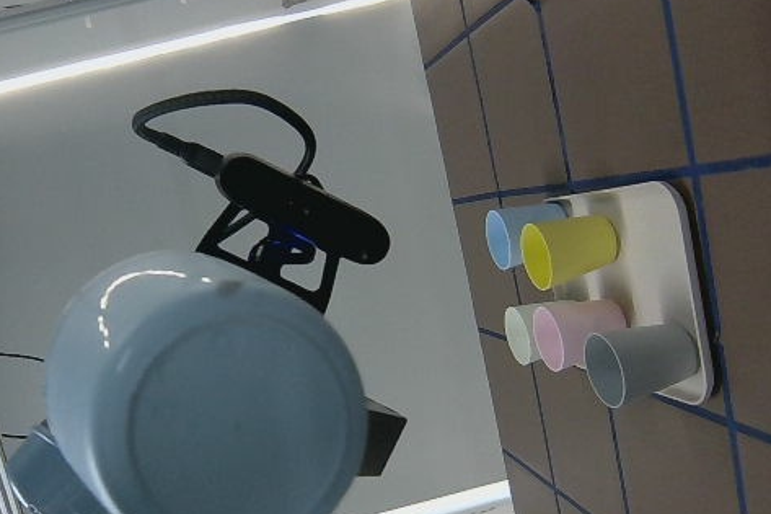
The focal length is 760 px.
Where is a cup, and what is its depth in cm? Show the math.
Location: (636, 361)
Edges: (637, 328), (646, 393)
Span in the image = sqrt((646 - 637)**2 + (393 - 328)**2) = 66 px
Actual span ~ 6.4 cm
Distance = focal length * actual span / span in the image = 760 * 6.4 / 66 = 73.7 cm
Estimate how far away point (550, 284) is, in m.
0.84
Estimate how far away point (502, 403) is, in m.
1.37
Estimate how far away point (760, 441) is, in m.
0.67
